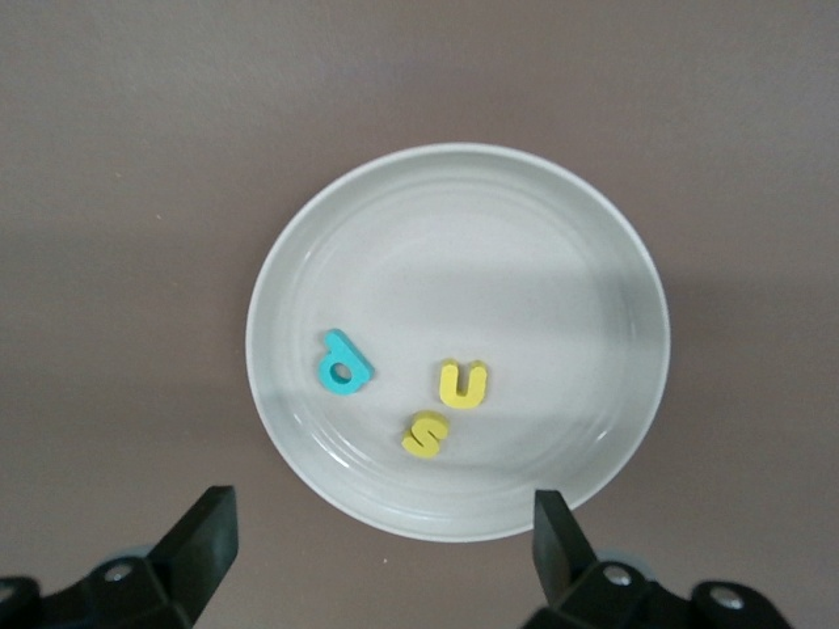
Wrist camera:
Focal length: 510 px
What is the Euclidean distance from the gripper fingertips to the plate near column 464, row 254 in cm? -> Roughly 12.4 centimetres
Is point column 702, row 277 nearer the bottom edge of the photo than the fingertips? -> No
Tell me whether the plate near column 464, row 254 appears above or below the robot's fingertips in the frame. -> Above
